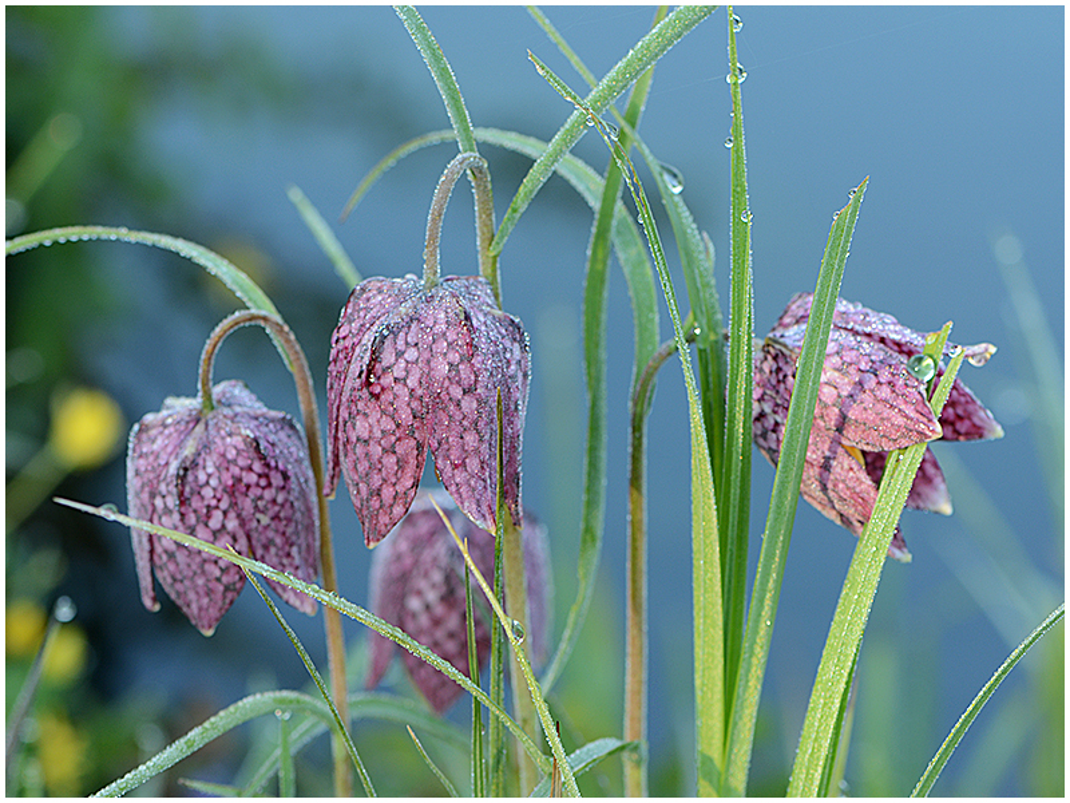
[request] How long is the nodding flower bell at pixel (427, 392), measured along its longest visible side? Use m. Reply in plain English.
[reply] The longest side of the nodding flower bell at pixel (427, 392) is approximately 0.059 meters.
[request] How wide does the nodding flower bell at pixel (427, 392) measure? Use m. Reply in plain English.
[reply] Width-wise, the nodding flower bell at pixel (427, 392) comes in at 0.029 meters.
